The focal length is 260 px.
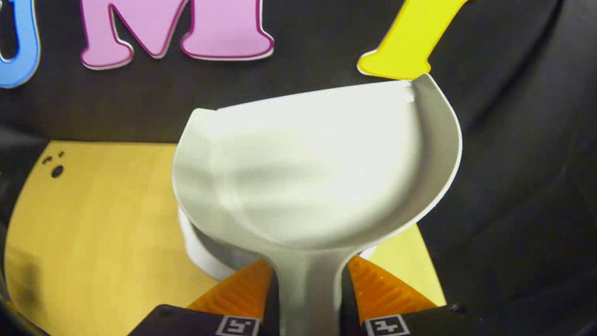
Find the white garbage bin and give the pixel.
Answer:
(199, 252)

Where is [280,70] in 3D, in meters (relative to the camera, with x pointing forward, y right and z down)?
(0.371, -0.030, -0.176)

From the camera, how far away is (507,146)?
1.300 feet

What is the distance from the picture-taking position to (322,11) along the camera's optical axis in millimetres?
273

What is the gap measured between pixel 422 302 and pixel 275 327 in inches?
2.33

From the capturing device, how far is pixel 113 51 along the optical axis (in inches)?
11.25

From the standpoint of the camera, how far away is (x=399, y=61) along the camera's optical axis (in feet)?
1.08

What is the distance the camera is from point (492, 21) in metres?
0.23

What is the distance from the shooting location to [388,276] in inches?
4.16

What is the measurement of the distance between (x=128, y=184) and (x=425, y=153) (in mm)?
574

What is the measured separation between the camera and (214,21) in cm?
27.6

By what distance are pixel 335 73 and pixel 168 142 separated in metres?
0.43

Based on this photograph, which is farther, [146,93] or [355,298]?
[146,93]

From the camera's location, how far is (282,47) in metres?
0.33

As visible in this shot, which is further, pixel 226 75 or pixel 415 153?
pixel 226 75

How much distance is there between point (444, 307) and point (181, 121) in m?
0.53

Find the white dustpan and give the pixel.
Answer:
(318, 171)

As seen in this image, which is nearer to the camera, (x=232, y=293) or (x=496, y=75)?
(x=232, y=293)

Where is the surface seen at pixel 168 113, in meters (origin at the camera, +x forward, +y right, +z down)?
(0.452, -0.269, -0.120)
